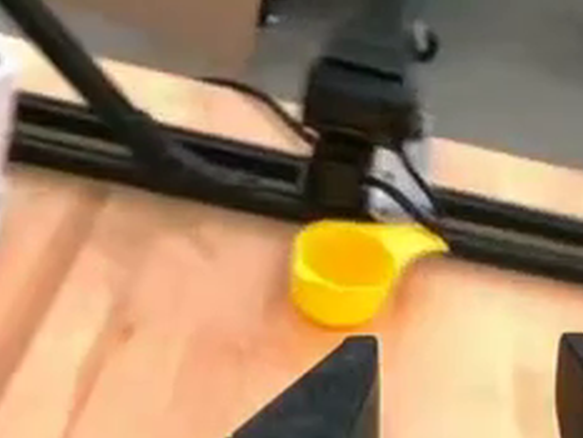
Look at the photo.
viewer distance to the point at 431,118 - 262 cm
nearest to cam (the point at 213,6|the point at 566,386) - The point at 566,386
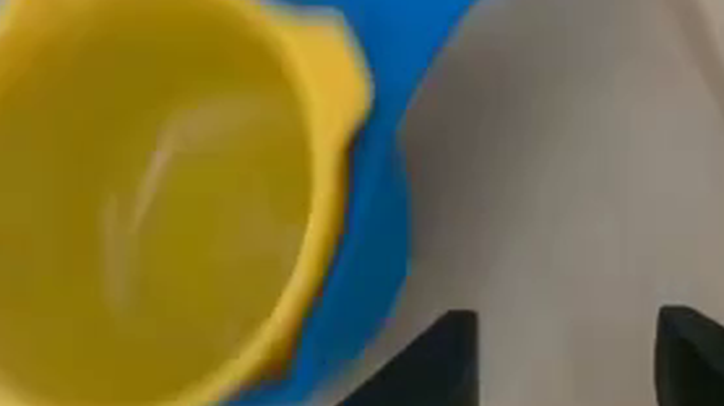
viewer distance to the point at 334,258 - 13 cm
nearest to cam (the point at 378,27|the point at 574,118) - The point at 378,27
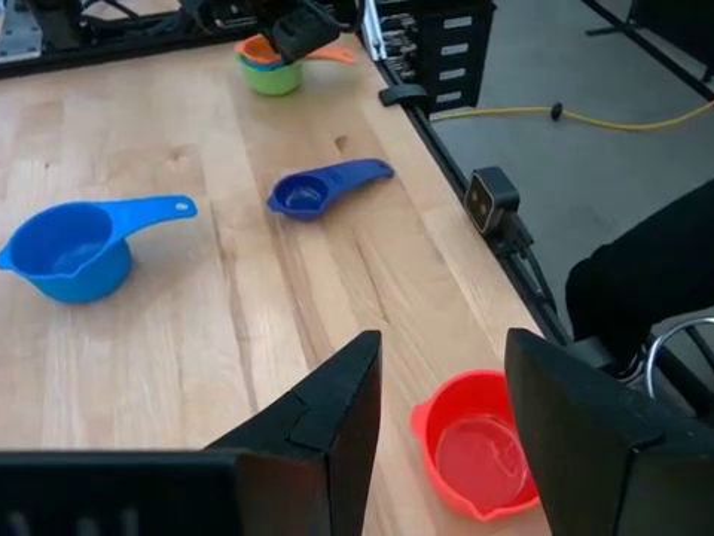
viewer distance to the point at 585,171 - 167 cm
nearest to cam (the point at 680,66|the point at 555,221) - The point at 555,221
